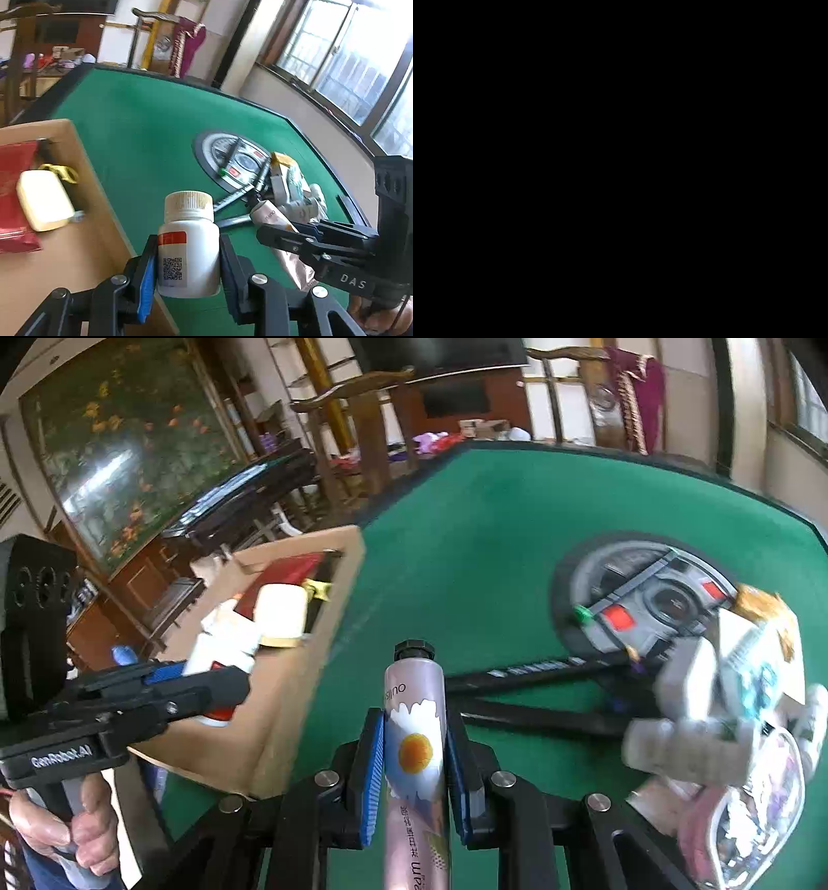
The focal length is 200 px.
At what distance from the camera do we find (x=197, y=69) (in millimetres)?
2189

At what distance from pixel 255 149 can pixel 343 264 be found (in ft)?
1.305

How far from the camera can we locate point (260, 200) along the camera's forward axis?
320mm

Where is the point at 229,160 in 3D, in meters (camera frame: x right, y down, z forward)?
(0.043, -0.013, 0.377)

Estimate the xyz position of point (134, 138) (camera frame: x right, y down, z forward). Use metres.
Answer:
(-0.123, -0.052, 0.332)

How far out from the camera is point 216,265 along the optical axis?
0.091 meters

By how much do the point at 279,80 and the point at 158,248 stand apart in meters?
2.037

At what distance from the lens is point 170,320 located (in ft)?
0.379

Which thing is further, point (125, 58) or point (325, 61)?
point (125, 58)

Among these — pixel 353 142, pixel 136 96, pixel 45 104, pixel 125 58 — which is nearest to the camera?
pixel 45 104

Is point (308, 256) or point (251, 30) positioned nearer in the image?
point (308, 256)

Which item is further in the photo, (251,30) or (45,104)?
(251,30)

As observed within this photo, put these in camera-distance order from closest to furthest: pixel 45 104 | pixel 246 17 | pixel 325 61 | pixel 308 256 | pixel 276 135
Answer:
1. pixel 308 256
2. pixel 45 104
3. pixel 276 135
4. pixel 325 61
5. pixel 246 17

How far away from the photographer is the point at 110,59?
5.948 ft

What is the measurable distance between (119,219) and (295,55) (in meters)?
2.358

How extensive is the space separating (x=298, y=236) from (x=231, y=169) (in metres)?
0.233

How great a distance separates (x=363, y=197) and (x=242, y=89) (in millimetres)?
1688

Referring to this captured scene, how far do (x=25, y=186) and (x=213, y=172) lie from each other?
27.7 centimetres

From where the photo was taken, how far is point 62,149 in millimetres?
234

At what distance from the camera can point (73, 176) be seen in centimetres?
20.6

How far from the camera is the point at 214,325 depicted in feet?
0.522

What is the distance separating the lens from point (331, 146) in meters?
1.299

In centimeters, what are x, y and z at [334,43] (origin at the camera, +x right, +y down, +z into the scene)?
(111.5, -108.5, 124.2)
